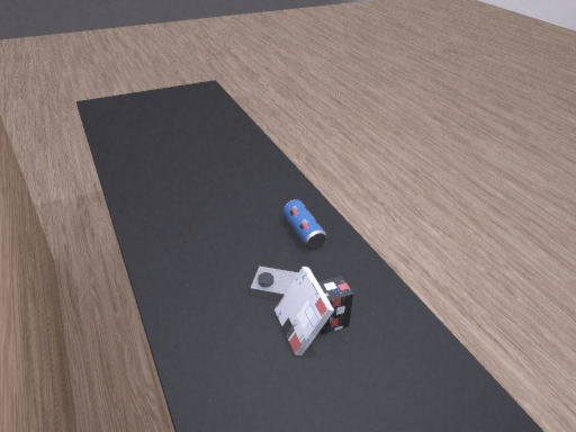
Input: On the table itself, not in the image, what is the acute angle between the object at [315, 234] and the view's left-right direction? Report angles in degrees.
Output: 67°.
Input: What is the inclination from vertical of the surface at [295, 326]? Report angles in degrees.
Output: 30°.
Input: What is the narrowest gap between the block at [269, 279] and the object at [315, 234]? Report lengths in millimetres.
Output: 87 mm.
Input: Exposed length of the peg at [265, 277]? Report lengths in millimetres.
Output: 11 mm.
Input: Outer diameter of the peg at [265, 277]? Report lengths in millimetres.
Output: 32 mm.
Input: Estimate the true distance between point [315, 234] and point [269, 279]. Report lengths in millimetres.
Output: 157 mm.
